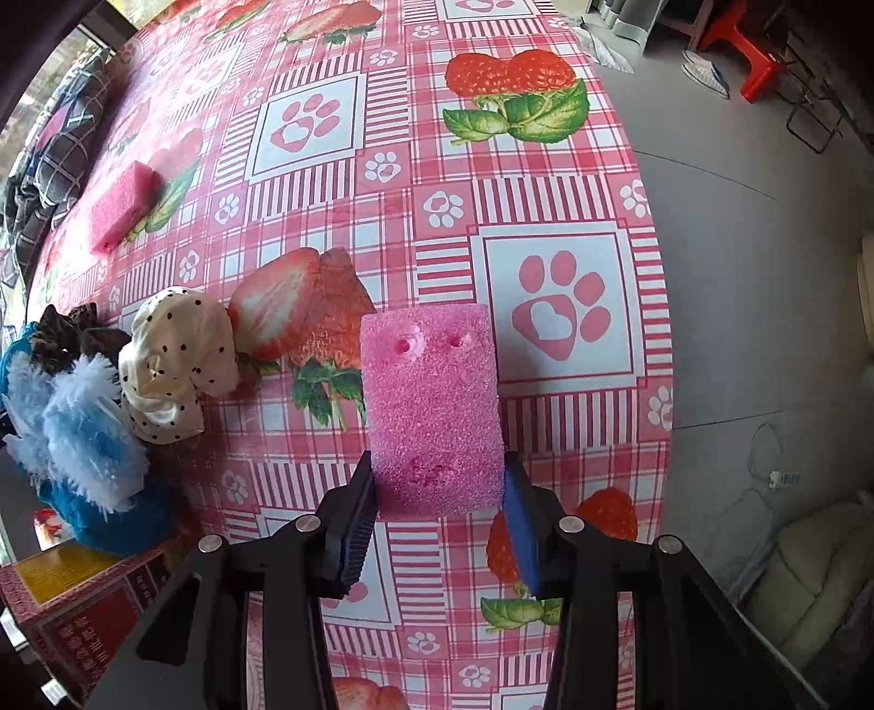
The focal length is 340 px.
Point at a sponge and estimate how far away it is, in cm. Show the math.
Location: (429, 373)
Edge pixels: (422, 307), (443, 514)
Span in pixels = √((443 - 422)² + (514 - 307)²) = 208 px
Real span ≈ 7.0 cm
Distance = focal length × real span / span in pixels = 340 × 7.0 / 208 = 11.4 cm
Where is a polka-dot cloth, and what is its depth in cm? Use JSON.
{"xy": [180, 353], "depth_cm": 10.8}
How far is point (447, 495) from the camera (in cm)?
10.7
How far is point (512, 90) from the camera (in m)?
0.133
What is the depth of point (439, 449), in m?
0.106
